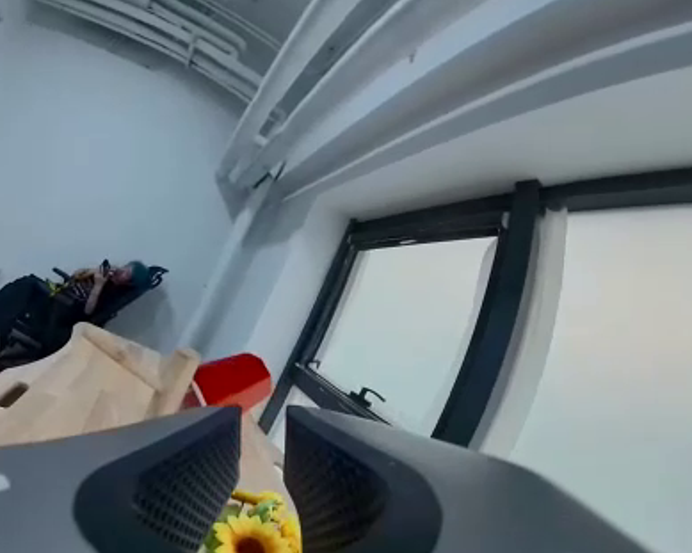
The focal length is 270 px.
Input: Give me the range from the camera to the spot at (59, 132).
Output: It's 1.219 m away.
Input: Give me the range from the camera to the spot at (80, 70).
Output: It's 1.246 m away.
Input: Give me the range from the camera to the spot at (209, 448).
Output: It's 0.074 m away.
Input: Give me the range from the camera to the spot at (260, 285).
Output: It's 1.473 m away.
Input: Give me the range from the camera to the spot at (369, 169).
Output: It's 1.102 m away.
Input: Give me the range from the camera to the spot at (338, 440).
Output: It's 0.081 m away.
